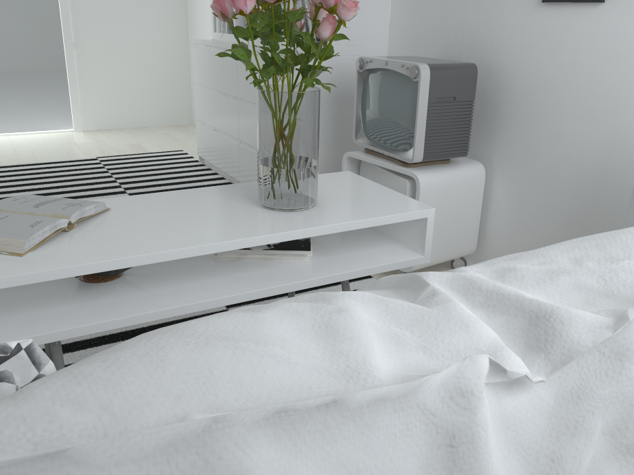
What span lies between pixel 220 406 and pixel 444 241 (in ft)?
7.14

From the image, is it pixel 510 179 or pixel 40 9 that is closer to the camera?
pixel 510 179

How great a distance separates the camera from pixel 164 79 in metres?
5.39

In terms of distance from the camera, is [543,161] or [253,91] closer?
[543,161]

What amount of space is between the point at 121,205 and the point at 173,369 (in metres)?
1.46

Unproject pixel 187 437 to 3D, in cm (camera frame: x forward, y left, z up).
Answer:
(19, 4, -6)

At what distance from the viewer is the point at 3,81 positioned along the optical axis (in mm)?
8427

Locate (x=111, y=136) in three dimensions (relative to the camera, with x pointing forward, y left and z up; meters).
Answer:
(5.01, 1.71, 0.84)

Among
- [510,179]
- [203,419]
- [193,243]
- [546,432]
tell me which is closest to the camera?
[203,419]

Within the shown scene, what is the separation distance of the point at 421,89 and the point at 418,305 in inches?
72.4

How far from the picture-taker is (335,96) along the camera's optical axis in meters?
2.78

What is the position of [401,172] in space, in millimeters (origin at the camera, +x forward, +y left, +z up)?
(2222, -311, 239)

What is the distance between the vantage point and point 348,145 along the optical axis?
9.53 feet

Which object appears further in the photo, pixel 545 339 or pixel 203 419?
pixel 545 339

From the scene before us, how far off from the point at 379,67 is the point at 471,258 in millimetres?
886

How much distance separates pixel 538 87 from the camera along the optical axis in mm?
2106

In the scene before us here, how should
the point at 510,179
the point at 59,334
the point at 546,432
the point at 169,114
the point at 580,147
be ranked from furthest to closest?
the point at 169,114
the point at 510,179
the point at 580,147
the point at 59,334
the point at 546,432

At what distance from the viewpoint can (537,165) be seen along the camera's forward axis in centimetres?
216

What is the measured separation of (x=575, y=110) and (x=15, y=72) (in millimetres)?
9707

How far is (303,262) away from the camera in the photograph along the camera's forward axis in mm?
1614

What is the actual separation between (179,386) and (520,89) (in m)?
2.20

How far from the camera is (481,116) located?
237 cm

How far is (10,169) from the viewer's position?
12.8 feet
